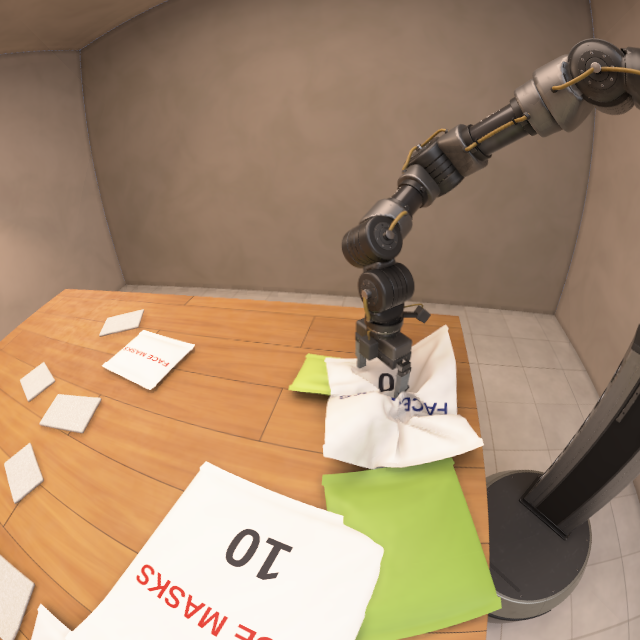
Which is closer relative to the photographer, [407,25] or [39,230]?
[407,25]

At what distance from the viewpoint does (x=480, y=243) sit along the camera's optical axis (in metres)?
1.922

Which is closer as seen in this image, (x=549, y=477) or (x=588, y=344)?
(x=549, y=477)

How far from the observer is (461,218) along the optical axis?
186.7 centimetres

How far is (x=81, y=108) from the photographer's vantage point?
1.836 meters

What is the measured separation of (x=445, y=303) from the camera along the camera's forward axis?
2.237 metres

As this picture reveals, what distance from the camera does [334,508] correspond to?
42.2 cm

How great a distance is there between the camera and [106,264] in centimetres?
260.3

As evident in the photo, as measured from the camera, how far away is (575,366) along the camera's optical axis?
1.559m

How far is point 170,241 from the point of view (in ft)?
8.156

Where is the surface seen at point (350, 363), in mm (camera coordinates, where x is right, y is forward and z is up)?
(67, 695, -96)

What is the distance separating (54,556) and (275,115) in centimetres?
227.2

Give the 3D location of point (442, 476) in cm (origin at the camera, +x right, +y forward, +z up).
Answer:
(19.9, 44.8, -25.5)

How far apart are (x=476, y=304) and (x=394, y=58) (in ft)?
5.850

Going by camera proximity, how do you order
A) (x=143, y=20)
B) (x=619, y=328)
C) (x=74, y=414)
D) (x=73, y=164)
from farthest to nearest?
1. (x=73, y=164)
2. (x=143, y=20)
3. (x=619, y=328)
4. (x=74, y=414)

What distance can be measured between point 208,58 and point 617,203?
2746mm

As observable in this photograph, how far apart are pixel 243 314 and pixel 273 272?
5.154ft

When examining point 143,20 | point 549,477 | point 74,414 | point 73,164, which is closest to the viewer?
point 74,414

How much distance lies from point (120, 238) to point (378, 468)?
122.25 inches

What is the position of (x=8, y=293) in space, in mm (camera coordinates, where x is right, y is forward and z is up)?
(-2356, 1575, 200)

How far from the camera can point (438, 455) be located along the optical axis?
0.456m

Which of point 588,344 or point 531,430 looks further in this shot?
point 588,344

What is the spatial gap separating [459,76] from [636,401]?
73.79 inches
